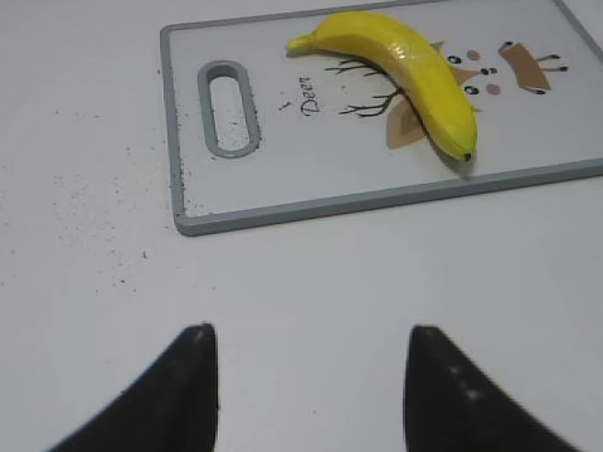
Say whether the point at (447, 6) sits closer to the lens than the point at (428, 173) does. Yes or no?
no

Give me the depth of the point at (466, 272).
Close to 0.388 m.

Estimate the distance that separates the point at (340, 50) and the point at (424, 340).
I get 0.426 m.

Find the distance between the point at (530, 392) and the camera.
Looks like 0.342 m.

How far is the point at (340, 50) from where the picture was taken?
Maybe 0.503 m.

Along the viewing direction, how far away is the point at (424, 340)?
I'd say 0.111 m.

